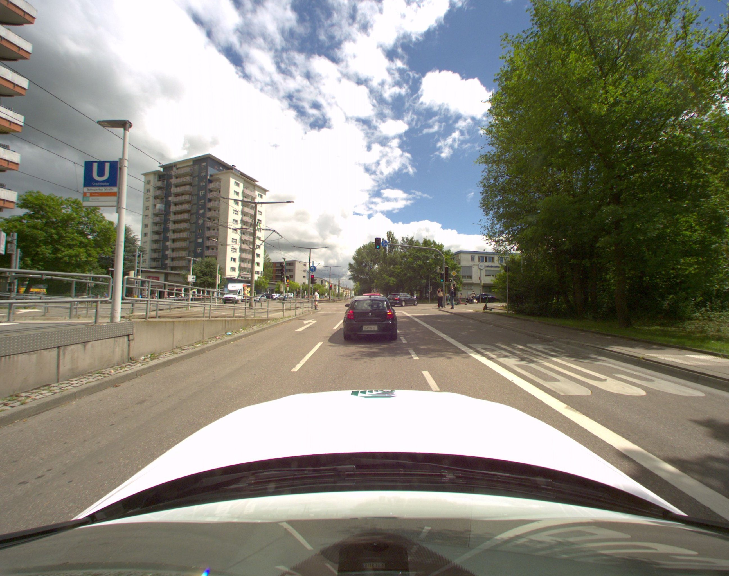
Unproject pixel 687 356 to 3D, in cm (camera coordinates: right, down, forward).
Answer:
(668, 145, 572)

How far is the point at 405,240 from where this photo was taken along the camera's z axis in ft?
219

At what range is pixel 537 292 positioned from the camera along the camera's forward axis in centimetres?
1540

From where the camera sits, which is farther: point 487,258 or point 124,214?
point 487,258

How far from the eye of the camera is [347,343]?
26.5 feet

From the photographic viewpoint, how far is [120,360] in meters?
5.28

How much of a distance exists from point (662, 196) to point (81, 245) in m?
43.3

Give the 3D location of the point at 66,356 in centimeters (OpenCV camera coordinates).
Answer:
(-480, 109, 433)

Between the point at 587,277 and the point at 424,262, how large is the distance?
39.3 metres

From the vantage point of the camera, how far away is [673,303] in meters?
11.8

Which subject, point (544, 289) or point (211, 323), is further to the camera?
point (544, 289)

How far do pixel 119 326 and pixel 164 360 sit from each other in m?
1.03

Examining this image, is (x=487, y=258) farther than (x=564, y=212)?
Yes

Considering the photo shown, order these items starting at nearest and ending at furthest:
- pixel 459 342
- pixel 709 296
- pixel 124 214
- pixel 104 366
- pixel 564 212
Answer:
pixel 104 366 → pixel 124 214 → pixel 459 342 → pixel 564 212 → pixel 709 296

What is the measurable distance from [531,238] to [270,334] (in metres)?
10.7

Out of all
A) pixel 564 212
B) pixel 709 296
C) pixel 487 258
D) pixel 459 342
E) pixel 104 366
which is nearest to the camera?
pixel 104 366

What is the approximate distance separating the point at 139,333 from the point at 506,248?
18961mm

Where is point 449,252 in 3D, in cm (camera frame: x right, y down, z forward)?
(1550, -638, 5279)

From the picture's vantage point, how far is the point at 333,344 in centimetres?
787

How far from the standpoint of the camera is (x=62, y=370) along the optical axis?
432cm

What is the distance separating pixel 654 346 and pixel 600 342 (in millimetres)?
994

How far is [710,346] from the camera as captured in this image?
6.44m

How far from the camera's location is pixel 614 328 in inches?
389
